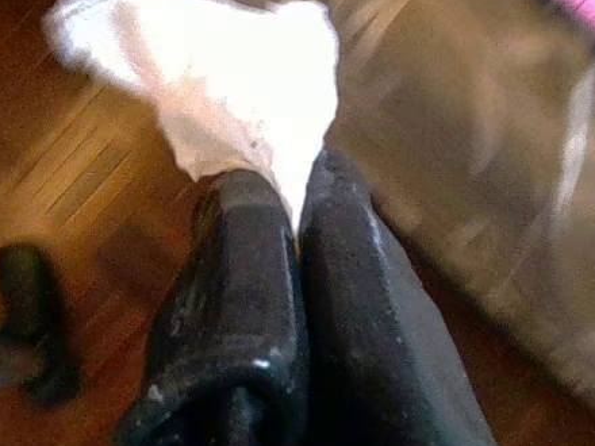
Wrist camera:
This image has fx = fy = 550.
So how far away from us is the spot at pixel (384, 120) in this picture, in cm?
28.3

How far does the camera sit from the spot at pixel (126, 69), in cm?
9.3

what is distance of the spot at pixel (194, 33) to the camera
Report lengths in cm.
8.7

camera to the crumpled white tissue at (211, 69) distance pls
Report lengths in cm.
8.7

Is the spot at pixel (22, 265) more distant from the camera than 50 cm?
yes

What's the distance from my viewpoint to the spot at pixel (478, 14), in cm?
20.7

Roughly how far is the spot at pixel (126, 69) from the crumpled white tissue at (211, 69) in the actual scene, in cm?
1.7

